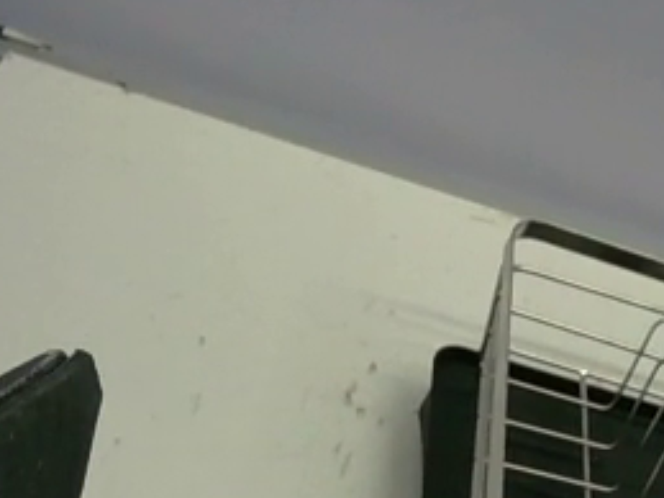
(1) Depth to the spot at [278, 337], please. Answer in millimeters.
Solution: 627 millimeters
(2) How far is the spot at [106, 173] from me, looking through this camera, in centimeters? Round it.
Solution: 70 centimeters
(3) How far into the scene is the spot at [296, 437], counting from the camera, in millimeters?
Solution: 573 millimeters
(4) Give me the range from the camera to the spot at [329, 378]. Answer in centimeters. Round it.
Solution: 61 centimeters
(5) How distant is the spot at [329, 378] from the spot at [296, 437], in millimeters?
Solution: 52 millimeters
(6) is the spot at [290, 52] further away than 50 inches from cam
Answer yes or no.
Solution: no
